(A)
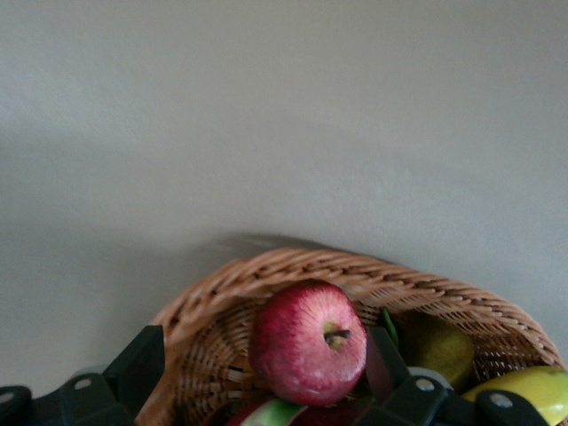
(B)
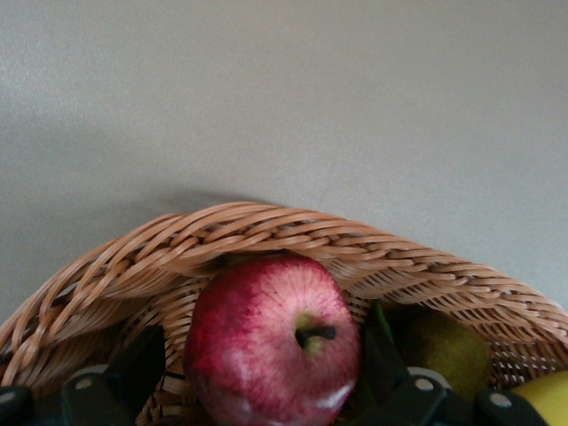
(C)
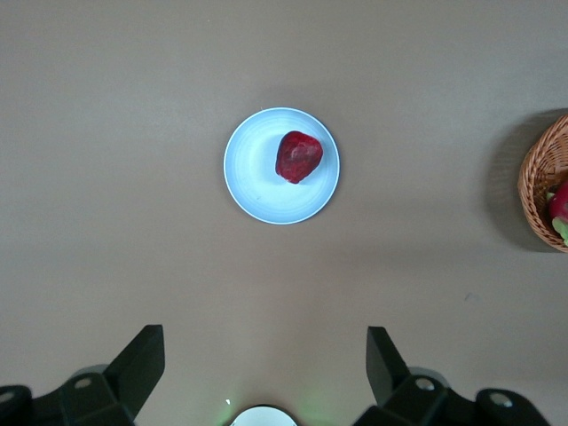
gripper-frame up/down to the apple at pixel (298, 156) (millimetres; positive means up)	121
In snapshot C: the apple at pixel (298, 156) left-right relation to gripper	right
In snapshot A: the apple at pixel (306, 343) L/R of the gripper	right
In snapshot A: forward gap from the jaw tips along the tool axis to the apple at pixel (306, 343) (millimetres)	27
